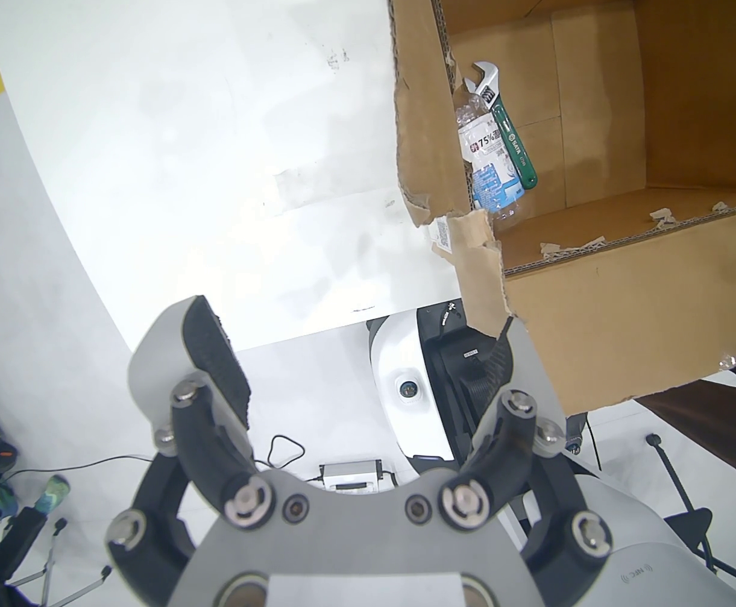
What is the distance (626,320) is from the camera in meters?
0.224

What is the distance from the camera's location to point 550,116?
0.334 meters

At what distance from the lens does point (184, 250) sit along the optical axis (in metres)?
0.374

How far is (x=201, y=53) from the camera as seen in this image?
300 millimetres

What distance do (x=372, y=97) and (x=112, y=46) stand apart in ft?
1.003

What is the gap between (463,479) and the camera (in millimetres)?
64

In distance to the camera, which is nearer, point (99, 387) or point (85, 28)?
point (85, 28)

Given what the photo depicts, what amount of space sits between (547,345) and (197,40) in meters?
0.472

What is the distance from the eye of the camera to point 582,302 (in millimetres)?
228

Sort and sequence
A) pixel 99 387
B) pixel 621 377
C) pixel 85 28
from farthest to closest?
pixel 99 387, pixel 85 28, pixel 621 377

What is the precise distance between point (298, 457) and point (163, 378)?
4.629 feet

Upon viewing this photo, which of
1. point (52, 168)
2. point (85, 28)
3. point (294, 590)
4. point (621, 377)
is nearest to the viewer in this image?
point (294, 590)

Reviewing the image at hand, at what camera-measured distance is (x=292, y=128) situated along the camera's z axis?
332 millimetres

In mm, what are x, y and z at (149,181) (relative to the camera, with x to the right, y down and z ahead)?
(-275, -153, 343)

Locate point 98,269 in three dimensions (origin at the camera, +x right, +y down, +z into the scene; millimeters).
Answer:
(-379, -48, 377)

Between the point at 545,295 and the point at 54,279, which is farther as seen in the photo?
the point at 54,279

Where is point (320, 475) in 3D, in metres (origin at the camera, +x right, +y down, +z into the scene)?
(-0.217, 0.796, 1.300)

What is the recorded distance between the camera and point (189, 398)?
7.8 cm

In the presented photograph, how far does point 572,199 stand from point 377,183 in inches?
9.95

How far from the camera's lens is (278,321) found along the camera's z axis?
1.363 ft

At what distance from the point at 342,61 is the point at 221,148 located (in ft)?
0.565

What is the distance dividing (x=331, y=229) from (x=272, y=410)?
1.064 meters

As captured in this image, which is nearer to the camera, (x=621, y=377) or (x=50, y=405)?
(x=621, y=377)
